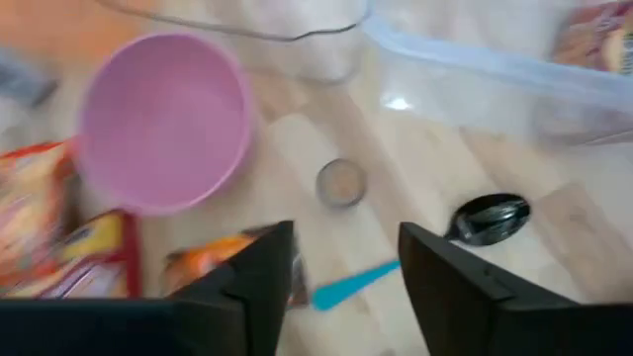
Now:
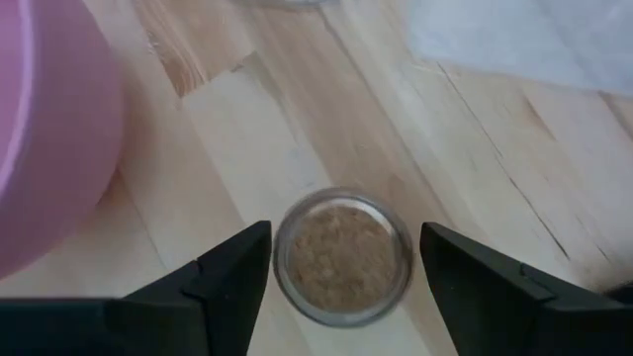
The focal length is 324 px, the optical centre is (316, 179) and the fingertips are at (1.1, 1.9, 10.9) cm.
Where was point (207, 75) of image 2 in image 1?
[281, 114]
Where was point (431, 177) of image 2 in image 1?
[386, 163]
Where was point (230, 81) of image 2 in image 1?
[294, 117]
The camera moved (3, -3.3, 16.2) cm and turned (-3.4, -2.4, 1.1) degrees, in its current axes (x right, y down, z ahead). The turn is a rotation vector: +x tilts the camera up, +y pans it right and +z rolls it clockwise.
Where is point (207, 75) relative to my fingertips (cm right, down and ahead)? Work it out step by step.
In image 1: (281, 114)
Lens distortion: small
Without the rotation = (281, 114) rotated by (3.4, 2.4, -1.1) degrees = (293, 95)
Disparity in x = 293 − 207 = 86 px
Pixels from centre = 293 − 316 = -23 px
Depth = (focal length × move right − pixels from centre × move ahead) / disparity = (324 × 3 − (-23) × 16.2) / 86 = (972 − (-372.6)) / 86 = 1344.6 / 86 = 15.6 cm
Right of the camera = (x − centre x) × depth / focal length = (207 − 316) × 15.6 / 324 = -5.2 cm
Down from the camera = (y − centre y) × depth / focal length = (75 − 179) × 15.6 / 324 = -5.0 cm
Offset = (right, down, depth) − fingertips = (-5.2, -5.0, 15.6) − (1.1, 1.9, 10.9) = (-6.3, -6.9, 4.7) cm
Between the fingers? no
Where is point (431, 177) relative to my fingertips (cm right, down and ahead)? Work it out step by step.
In image 1: (386, 163)
Lens distortion: small
Without the rotation = (386, 163) rotated by (3.4, 2.4, -1.1) degrees = (400, 142)
Disparity in y = 142 − 177 = -35 px
Pixels from centre = 142 − 179 = -37 px
Depth = (focal length × move down − pixels from centre × move ahead) / disparity = (324 × (-3.3) − (-37) × 16.2) / (-35) = (-1069.2 − (-599.4)) / (-35) = -469.8 / (-35) = 13.4 cm
Right of the camera = (x − centre x) × depth / focal length = (431 − 316) × 13.4 / 324 = 4.8 cm
Down from the camera = (y − centre y) × depth / focal length = (177 − 179) × 13.4 / 324 = -0.1 cm
Offset = (right, down, depth) − fingertips = (4.8, -0.1, 13.4) − (1.1, 1.9, 10.9) = (3.7, -2.0, 2.5) cm
Between the fingers? no
